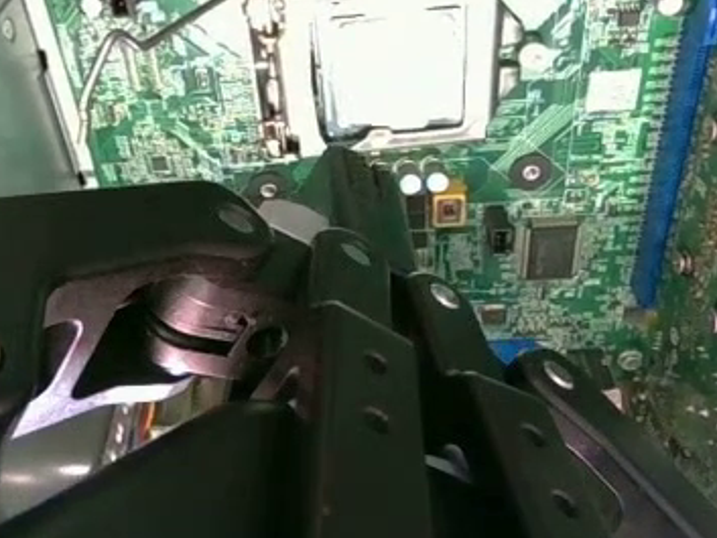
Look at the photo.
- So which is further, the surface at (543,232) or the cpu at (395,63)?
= surface at (543,232)
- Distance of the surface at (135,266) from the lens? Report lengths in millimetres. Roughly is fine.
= 95
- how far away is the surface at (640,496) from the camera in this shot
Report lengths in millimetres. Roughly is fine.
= 106
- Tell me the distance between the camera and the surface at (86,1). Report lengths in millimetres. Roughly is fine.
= 186
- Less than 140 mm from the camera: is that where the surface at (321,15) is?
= No.
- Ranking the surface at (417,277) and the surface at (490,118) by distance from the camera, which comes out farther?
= surface at (490,118)
